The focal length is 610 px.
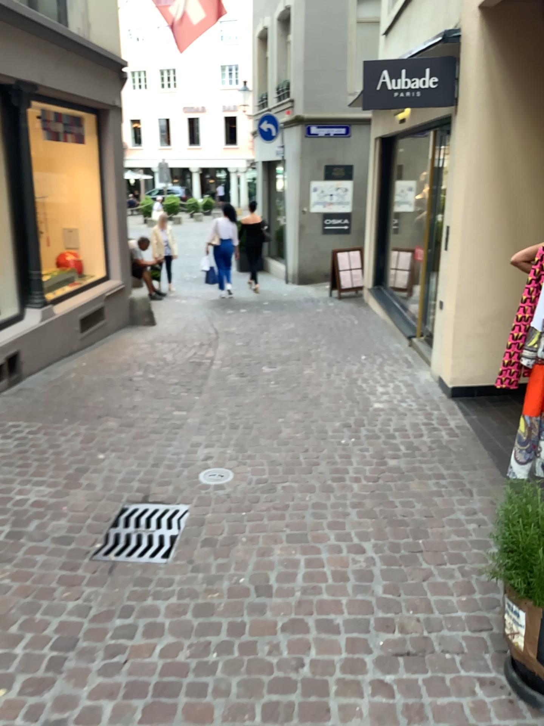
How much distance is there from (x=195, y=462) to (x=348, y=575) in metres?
1.48

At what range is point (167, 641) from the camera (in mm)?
2254

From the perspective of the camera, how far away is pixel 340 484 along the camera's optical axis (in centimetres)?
348

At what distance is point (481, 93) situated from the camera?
4379 millimetres

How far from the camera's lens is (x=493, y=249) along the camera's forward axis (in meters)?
4.65

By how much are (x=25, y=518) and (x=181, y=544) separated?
2.78ft

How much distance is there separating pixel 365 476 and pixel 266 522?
0.76m

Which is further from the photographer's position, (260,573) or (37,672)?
(260,573)

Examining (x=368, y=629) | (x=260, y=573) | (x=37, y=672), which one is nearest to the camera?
(x=37, y=672)

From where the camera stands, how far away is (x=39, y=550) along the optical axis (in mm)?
2861

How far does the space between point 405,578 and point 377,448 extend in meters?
1.43

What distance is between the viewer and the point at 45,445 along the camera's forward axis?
4016 mm

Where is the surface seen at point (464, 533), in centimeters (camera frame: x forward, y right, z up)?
(294, 93, -85)

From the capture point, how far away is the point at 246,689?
2.01 m

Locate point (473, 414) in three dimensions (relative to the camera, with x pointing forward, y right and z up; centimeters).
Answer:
(461, 152, -44)

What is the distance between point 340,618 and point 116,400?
10.1 feet

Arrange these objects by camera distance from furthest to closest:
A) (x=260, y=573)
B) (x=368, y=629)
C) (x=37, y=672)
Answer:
1. (x=260, y=573)
2. (x=368, y=629)
3. (x=37, y=672)

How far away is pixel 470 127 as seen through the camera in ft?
14.6

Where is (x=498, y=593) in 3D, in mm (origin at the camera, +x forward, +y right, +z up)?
(2217, 826, -861)

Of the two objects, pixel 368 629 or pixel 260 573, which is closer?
pixel 368 629

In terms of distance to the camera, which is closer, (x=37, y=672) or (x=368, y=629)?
(x=37, y=672)

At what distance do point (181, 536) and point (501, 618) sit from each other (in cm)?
152

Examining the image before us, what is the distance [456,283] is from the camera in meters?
4.72
